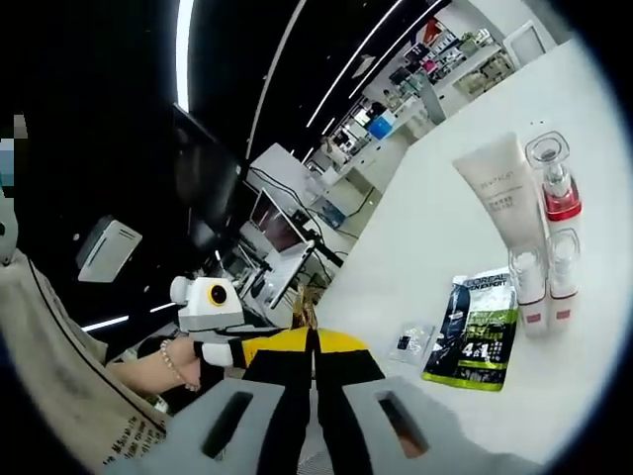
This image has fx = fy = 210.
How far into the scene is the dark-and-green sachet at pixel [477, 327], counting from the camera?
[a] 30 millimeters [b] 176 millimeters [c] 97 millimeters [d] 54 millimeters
[b]

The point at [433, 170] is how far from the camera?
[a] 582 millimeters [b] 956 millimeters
[a]

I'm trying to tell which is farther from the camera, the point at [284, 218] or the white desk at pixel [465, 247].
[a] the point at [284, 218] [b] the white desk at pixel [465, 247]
[a]

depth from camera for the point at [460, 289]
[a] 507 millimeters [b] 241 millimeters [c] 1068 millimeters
[b]

